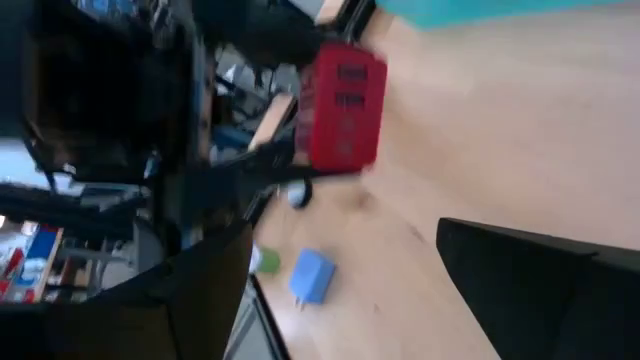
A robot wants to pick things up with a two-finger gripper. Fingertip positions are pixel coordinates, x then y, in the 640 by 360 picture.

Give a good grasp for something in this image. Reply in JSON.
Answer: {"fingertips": [[267, 278], [276, 246]]}

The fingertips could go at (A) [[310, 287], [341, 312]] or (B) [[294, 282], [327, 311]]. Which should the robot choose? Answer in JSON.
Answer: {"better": "B", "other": "finger_hits_object"}

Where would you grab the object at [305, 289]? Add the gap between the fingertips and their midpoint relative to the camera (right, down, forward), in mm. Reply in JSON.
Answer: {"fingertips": [[312, 242], [339, 280]], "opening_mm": 77, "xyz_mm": [8, 103, 413]}

